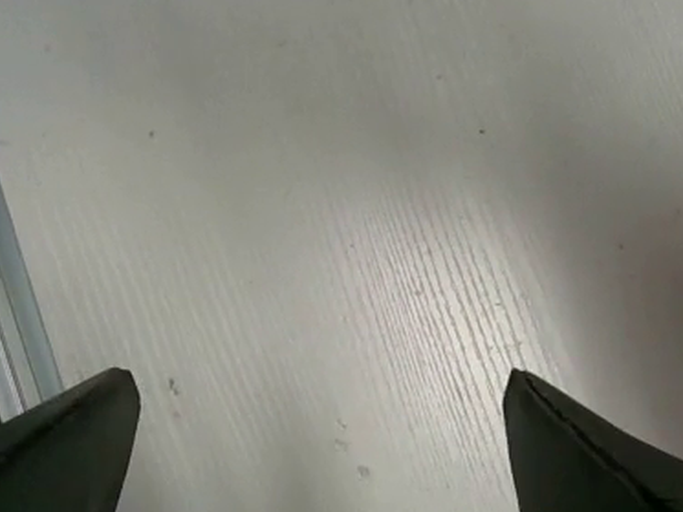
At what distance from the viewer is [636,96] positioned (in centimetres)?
32.6

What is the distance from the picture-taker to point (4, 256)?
0.30 meters

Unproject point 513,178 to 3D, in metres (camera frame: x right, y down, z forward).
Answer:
(0.075, -0.034, 0.317)

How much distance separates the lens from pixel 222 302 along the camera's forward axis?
11.91 inches

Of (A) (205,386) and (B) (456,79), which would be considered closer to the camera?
(A) (205,386)

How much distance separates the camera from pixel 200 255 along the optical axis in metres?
0.31

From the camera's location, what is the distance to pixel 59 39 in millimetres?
322

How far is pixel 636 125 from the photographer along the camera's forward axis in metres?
0.32

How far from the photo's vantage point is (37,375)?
0.29 meters

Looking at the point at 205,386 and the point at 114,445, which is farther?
the point at 205,386

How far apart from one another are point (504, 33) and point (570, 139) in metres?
0.06

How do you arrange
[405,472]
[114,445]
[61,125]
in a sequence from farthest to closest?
[61,125], [405,472], [114,445]

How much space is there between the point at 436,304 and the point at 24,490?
0.735ft

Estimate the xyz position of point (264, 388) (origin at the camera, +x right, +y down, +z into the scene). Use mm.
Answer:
(-32, 55, 296)

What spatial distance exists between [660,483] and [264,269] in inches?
9.15

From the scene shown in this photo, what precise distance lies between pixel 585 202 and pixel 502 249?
0.04 meters

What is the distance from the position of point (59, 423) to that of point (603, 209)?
26.3 centimetres

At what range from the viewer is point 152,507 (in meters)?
0.29

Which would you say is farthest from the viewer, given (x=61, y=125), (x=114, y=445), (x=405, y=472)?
(x=61, y=125)

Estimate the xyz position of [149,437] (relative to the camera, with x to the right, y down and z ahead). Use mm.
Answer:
(-79, 75, 291)

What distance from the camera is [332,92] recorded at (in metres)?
0.32

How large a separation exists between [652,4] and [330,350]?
217mm

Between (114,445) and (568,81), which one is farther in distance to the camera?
(568,81)
